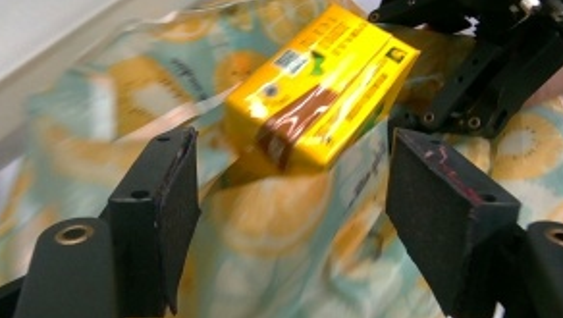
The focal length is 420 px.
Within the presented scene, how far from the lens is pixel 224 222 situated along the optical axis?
0.135m

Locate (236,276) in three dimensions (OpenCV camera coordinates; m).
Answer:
(-0.015, 0.037, 0.135)

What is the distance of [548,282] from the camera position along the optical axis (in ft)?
0.199

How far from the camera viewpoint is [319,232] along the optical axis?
0.470ft

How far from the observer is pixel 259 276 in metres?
0.137

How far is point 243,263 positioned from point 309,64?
7.1 centimetres

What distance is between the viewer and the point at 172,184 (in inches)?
3.07

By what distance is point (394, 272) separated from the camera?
17.0 cm

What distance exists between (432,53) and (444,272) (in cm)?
19.0

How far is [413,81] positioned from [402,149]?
163 mm

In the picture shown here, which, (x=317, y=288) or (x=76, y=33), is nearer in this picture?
(x=317, y=288)

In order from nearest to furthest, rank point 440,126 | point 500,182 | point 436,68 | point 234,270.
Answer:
point 234,270
point 500,182
point 440,126
point 436,68

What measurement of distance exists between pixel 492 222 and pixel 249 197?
3.05 inches

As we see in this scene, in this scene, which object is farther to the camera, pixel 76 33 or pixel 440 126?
pixel 440 126

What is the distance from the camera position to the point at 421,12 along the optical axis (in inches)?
8.97

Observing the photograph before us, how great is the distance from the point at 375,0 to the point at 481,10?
0.458 ft

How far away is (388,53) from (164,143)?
0.313 ft

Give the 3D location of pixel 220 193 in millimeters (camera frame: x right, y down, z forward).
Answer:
(-20, 11, 139)

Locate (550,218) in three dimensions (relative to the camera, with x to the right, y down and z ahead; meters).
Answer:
(0.104, 0.023, 0.171)

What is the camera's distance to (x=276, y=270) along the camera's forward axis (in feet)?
0.456

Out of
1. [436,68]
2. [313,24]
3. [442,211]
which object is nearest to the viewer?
[442,211]

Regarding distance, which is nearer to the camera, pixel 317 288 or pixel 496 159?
pixel 317 288

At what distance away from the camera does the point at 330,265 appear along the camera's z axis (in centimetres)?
16.6
